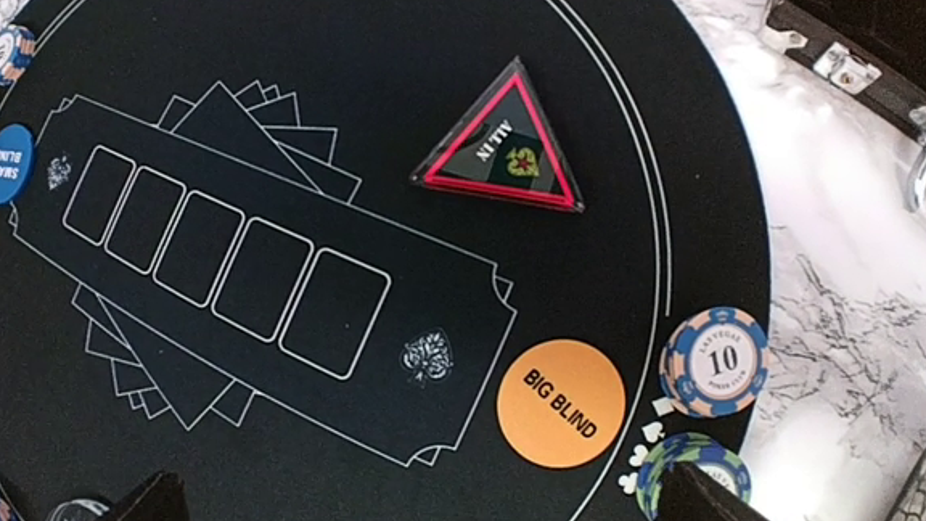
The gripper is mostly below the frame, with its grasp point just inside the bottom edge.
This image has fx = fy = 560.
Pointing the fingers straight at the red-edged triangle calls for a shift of 3 centimetres right and 2 centimetres up.
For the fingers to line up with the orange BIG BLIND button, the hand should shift 5 centimetres right.
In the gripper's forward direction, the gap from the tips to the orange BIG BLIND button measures 9 centimetres.
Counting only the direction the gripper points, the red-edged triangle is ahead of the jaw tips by 15 centimetres.
